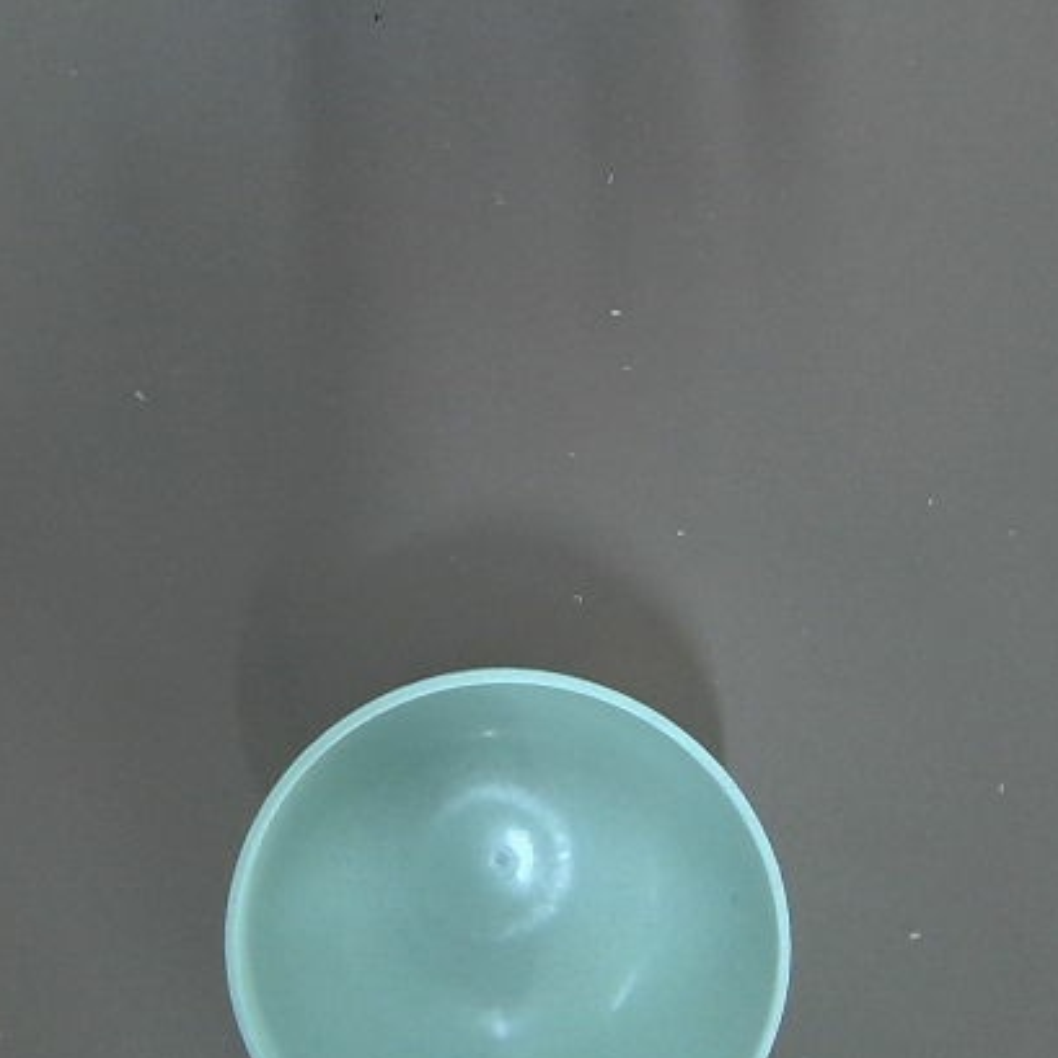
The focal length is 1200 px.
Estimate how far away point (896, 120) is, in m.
0.329
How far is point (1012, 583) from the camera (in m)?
0.335
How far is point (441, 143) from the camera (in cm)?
33.2
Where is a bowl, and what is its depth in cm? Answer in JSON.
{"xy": [508, 878], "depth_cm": 34.0}
